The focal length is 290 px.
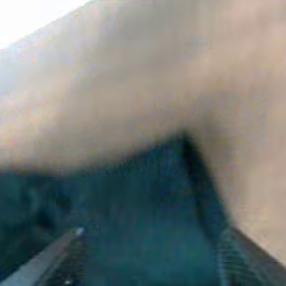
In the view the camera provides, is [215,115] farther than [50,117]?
No

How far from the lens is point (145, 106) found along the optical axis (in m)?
0.229

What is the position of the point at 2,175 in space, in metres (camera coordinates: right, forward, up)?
(-0.154, 0.322, -0.035)

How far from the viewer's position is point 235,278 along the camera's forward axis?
8.2 cm

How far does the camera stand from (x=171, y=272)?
0.191 metres

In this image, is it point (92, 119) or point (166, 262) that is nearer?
point (166, 262)

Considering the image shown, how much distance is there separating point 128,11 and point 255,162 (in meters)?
0.174

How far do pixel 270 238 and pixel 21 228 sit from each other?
0.228m

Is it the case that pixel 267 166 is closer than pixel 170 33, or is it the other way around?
pixel 267 166

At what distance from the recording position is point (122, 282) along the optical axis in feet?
0.689

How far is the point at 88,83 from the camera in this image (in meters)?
0.270

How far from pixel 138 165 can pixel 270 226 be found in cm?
10.1

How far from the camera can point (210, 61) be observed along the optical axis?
0.203 m

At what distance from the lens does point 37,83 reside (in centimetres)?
31.4

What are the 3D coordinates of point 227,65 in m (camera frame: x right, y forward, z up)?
(0.059, 0.195, 0.054)

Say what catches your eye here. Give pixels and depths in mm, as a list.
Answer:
- dark cloth [120, 210]: 221 mm

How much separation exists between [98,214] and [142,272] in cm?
5.7

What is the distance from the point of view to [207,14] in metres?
0.210
